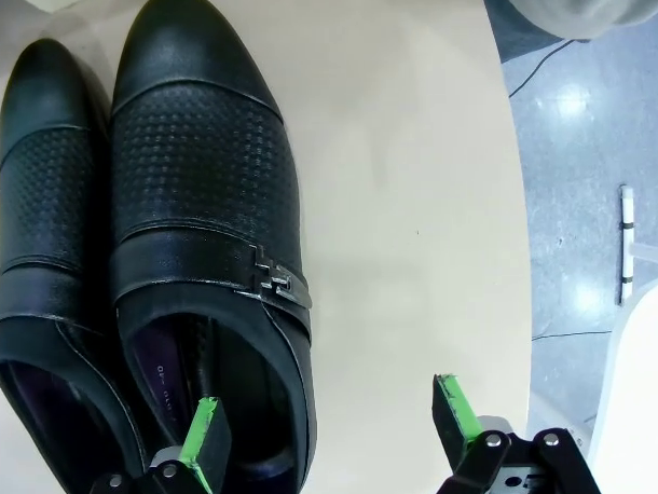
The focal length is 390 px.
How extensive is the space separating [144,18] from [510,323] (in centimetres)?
27.7

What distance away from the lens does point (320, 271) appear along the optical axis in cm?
21.6

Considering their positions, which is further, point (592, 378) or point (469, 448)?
point (592, 378)

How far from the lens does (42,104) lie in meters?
0.168

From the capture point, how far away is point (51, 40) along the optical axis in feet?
0.588

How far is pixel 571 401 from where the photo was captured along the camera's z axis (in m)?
1.151

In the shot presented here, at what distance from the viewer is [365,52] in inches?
7.55

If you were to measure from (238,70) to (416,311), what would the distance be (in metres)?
0.160

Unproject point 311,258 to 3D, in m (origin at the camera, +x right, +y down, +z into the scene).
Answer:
(-0.010, 0.006, 0.215)

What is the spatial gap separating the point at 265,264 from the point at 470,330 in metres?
0.129

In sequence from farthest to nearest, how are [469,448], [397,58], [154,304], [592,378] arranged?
[592,378] → [397,58] → [154,304] → [469,448]

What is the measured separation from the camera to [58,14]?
192 millimetres

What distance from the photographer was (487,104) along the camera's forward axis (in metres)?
0.194

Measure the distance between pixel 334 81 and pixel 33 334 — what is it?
0.193m

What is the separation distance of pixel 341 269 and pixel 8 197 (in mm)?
191

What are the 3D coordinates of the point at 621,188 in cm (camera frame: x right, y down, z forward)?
(93.0, -19.6, 99.9)

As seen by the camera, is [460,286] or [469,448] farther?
[460,286]

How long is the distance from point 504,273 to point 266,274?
0.136m

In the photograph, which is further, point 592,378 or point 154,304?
point 592,378

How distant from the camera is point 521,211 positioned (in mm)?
205

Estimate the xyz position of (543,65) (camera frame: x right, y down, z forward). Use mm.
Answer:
(622, -532, 945)

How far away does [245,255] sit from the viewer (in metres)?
0.161

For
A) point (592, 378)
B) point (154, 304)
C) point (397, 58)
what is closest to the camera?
point (154, 304)
